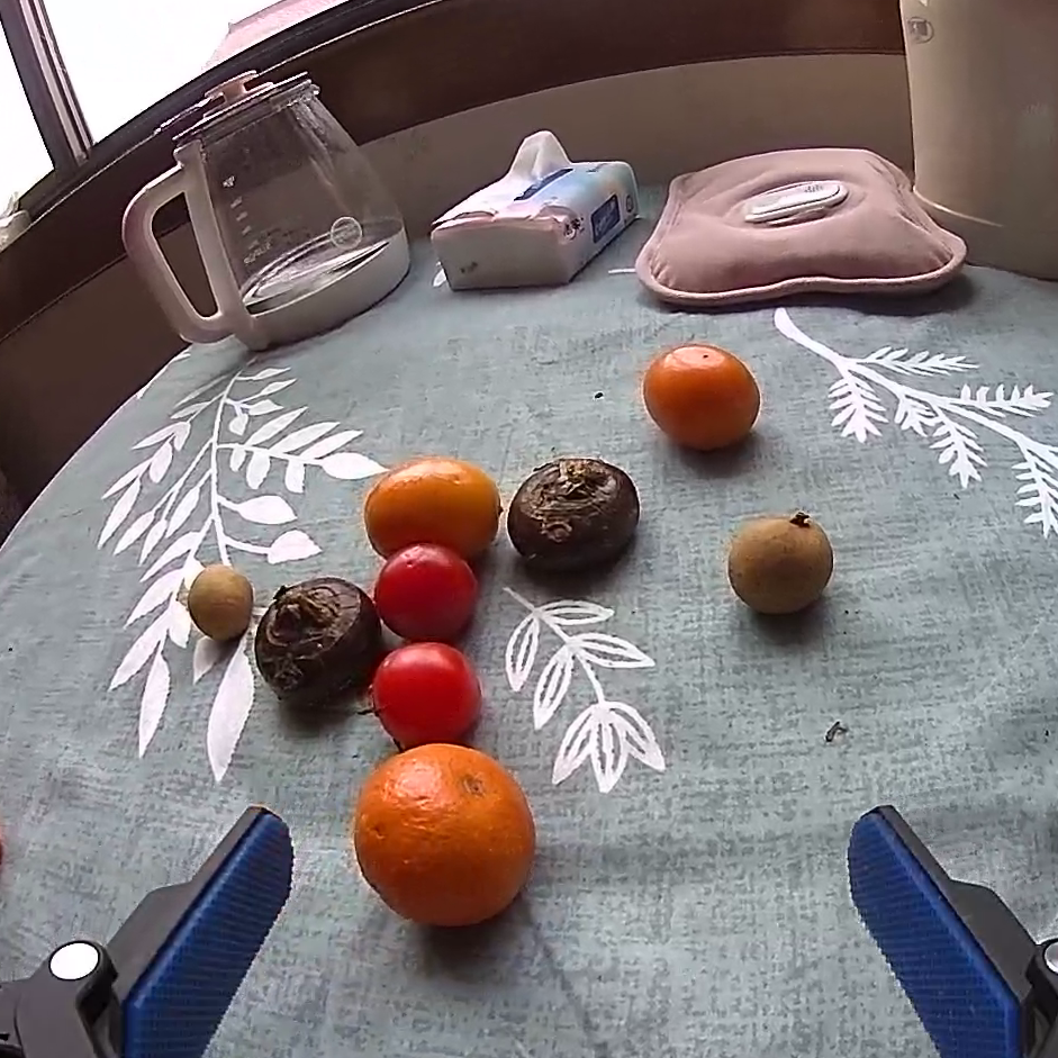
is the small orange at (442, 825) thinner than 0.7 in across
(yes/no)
no

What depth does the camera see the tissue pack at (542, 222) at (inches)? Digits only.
14

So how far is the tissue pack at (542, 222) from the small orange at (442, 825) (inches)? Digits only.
14

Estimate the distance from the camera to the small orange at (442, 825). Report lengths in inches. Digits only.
5

